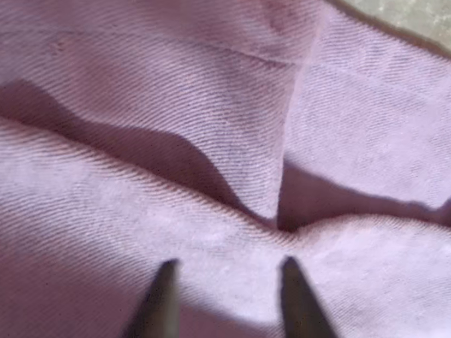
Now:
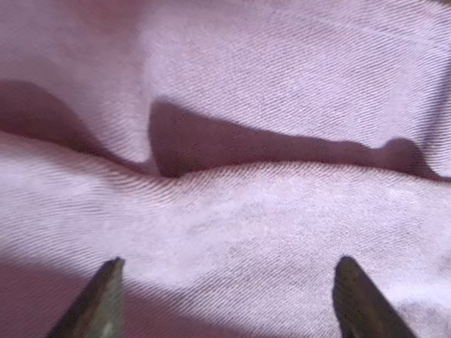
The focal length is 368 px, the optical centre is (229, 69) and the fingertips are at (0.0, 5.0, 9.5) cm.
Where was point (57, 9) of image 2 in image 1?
[218, 76]
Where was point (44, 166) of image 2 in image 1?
[192, 212]
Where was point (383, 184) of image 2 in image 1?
[440, 239]
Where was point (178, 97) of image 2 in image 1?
[289, 153]
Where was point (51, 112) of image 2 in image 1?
[194, 162]
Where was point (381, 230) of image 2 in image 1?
[433, 280]
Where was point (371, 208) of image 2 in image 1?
[426, 259]
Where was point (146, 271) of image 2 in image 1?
[242, 311]
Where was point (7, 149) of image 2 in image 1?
[164, 194]
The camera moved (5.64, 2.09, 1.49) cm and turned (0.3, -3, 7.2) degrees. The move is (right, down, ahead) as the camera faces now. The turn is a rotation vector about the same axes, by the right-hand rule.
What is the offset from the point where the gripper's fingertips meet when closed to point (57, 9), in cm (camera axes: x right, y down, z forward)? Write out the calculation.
Same point in image 1: (218, 76)
Lens distortion: small
Corrected for the turn = (218, 76) rotated by (-0.3, 3, -7.2) degrees = (238, 78)
Disparity in x = 238 - 57 = 181 px
Pixels from centre = 238 - 229 = 9 px
Depth = (focal length * move right - pixels from centre * move ahead) / disparity = (368 * 5.64 - 9 * 1.49) / 181 = (2075.52 - 13.41) / 181 = 2062.11 / 181 = 11.4 cm
Right of the camera: about -5.3 cm
Down from the camera: about -1.7 cm
Offset = (right, down, depth) - fingertips = (-5.3, -1.7, 11.4) - (0.0, 5.0, 9.5) = (-5.3, -6.7, 1.9) cm
If I closed now, would that point be between the fingertips? no
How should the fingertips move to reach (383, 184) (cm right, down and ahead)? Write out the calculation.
Same point in image 1: (440, 239)
Lens distortion: small
Corrected for the turn = (440, 239) rotated by (-0.3, 3, -7.2) degrees = (488, 217)
Disparity in x = 488 - 383 = 105 px
Pixels from centre = 488 - 229 = 259 px
Depth = (focal length * move right - pixels from centre * move ahead) / disparity = (368 * 5.64 - 259 * 1.49) / 105 = (2075.52 - 385.91) / 105 = 1689.61 / 105 = 16.1 cm
Right of the camera: about 6.7 cm
Down from the camera: about 4.7 cm
Offset = (right, down, depth) - fingertips = (6.7, 4.7, 16.1) - (0.0, 5.0, 9.5) = (6.7, -0.3, 6.6) cm
If I closed now, would that point be between the fingertips? no
